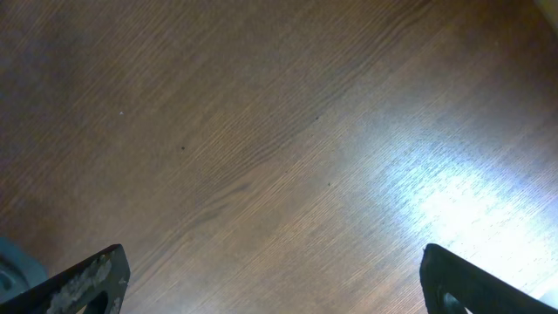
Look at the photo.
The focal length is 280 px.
As far as I can tell, the spot at (110, 106) is 314mm from the camera.
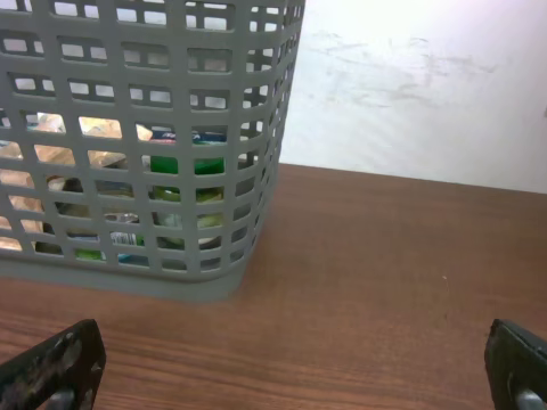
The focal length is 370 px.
As far as I can tell, the spot at (331, 305) is 343mm from the camera.
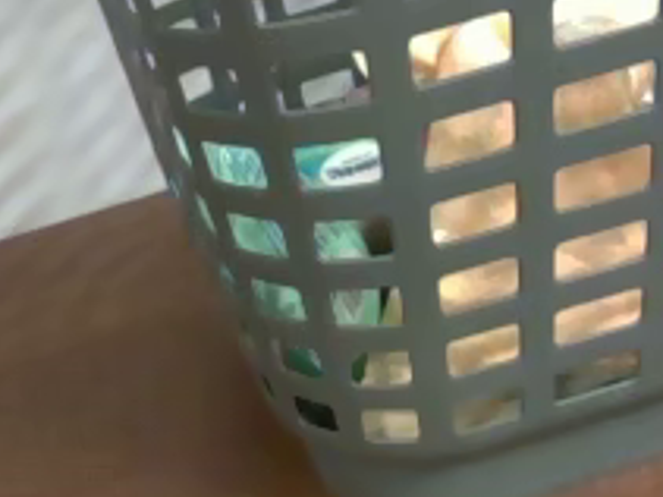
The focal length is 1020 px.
As far as I can tell, the spot at (626, 39) is 260mm from the camera.
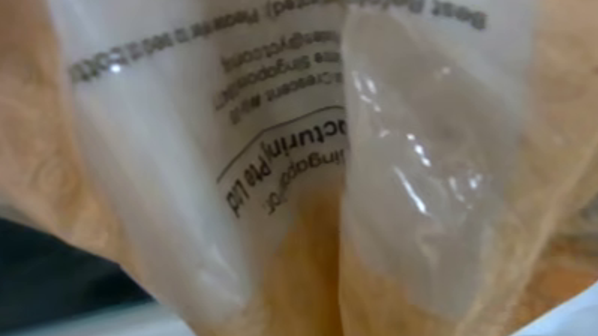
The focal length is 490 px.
As far as I can tell, the spot at (116, 327) is 553mm from the camera.
